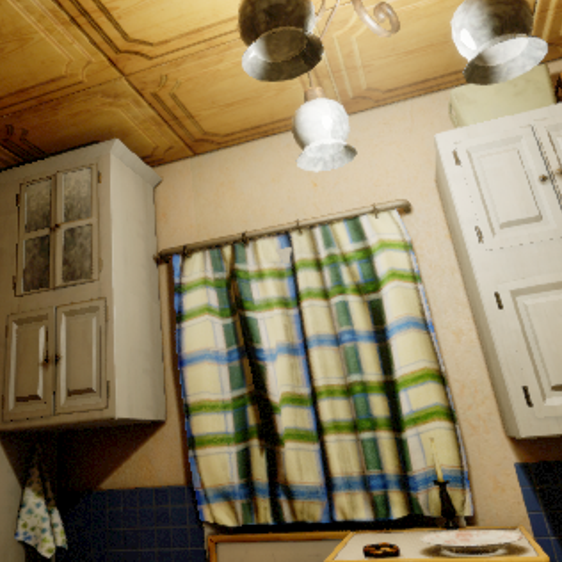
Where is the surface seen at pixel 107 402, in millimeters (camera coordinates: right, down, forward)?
(-736, 499, 2379)

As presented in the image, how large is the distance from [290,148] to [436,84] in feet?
2.51

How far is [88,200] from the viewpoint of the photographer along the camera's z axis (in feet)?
8.63

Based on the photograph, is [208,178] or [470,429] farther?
[208,178]

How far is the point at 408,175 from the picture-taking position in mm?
2807

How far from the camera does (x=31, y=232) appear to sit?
105 inches

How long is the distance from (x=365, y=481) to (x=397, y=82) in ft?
5.80

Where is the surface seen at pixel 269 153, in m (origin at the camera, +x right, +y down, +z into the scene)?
(-0.07, -0.69, 3.01)

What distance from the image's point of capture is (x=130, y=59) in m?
2.22

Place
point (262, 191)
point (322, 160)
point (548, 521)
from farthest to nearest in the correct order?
point (262, 191) → point (548, 521) → point (322, 160)

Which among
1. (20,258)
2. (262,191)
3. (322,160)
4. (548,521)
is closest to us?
(322,160)

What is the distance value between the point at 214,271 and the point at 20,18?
4.87 feet

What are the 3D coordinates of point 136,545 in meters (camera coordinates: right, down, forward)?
(-0.68, 1.18, 2.71)

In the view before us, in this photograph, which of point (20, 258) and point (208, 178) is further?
point (208, 178)

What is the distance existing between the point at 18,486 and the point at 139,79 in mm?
1920

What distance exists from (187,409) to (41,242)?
1.07m

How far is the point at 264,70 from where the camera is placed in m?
1.45

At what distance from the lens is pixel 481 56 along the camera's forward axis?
5.45ft

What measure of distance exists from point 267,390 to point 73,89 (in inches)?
62.5

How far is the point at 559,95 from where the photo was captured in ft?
8.93

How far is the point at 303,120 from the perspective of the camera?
1.91 m

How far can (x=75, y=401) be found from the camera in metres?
2.42

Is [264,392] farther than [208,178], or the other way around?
[208,178]
